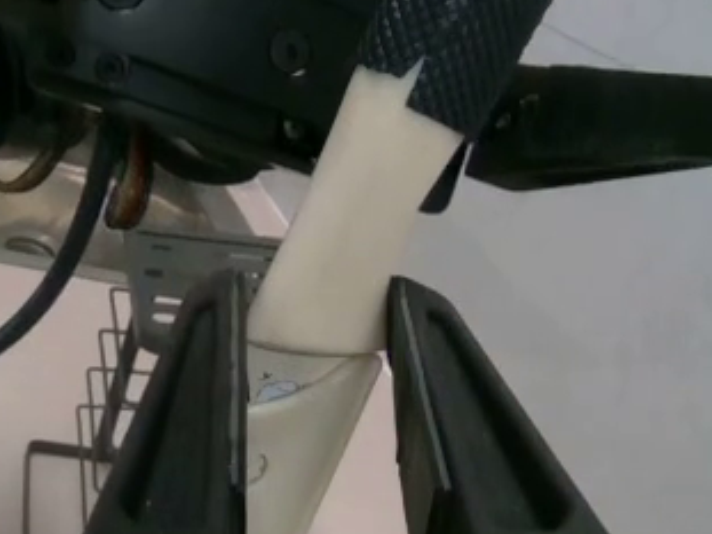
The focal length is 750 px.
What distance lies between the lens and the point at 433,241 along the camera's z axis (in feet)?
2.86

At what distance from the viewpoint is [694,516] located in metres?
0.58

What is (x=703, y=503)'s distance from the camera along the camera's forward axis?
578 millimetres

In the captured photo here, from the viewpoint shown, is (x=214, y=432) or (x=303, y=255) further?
(x=303, y=255)

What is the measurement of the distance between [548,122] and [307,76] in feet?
0.19

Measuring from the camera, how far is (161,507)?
79 millimetres

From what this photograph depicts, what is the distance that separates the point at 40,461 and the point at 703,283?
525 mm

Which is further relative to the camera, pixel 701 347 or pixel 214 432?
pixel 701 347

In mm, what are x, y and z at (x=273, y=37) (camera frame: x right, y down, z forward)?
(-20, -55, 182)

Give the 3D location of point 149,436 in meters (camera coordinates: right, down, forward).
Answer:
(-0.025, 0.021, 0.089)

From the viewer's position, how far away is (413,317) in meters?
0.12

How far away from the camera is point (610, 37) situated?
0.74 m

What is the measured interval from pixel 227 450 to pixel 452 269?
76.1cm

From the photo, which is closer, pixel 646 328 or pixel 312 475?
pixel 312 475

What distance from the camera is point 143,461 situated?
0.279 feet

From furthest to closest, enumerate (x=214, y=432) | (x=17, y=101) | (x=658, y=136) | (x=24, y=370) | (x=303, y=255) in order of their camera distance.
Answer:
(x=24, y=370) → (x=17, y=101) → (x=658, y=136) → (x=303, y=255) → (x=214, y=432)

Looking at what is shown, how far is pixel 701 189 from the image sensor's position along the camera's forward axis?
63.8 cm

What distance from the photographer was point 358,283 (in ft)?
0.39

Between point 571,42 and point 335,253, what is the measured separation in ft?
2.38

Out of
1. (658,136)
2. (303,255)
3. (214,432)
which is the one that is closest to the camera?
(214,432)

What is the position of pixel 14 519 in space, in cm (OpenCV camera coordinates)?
(-22.5, 16.6, 46.1)

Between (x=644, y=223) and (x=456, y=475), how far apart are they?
630 mm
